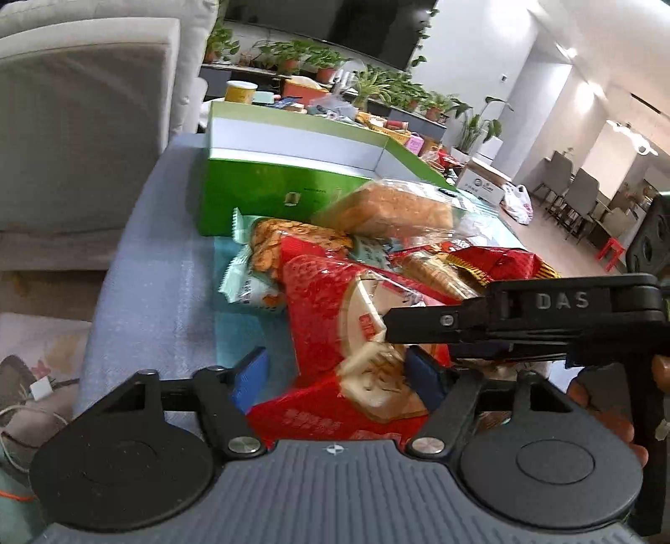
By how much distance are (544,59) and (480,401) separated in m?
4.645

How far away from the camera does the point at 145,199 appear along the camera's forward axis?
9.88 inches

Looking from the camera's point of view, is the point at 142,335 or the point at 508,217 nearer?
the point at 142,335

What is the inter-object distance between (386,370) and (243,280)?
0.096 metres

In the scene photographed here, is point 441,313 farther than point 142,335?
No

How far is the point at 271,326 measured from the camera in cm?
19.9

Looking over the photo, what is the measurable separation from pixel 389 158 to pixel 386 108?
231.5cm

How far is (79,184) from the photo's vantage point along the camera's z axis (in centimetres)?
41.0

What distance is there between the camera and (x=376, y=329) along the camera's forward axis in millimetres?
125

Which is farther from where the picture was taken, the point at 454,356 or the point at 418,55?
the point at 418,55

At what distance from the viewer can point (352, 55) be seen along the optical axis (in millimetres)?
2089

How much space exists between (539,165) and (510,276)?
4802 millimetres

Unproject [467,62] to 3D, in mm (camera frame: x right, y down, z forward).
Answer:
(1343, -2191, 2378)

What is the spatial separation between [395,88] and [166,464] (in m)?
2.885

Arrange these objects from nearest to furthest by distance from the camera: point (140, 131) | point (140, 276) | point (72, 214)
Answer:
point (140, 276) < point (140, 131) < point (72, 214)

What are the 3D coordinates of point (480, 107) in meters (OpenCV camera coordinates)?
(1.624, -1.920, 2.816)

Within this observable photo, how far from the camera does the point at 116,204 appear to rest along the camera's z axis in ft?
1.661

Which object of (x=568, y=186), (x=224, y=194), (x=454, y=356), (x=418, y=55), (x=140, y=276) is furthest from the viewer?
(x=568, y=186)

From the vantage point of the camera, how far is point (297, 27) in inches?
70.58

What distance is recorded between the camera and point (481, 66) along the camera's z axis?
2443 mm

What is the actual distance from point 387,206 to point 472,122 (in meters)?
3.233

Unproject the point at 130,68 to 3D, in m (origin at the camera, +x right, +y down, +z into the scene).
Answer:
(-0.247, -0.258, 0.253)

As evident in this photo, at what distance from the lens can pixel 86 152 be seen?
1.147 ft
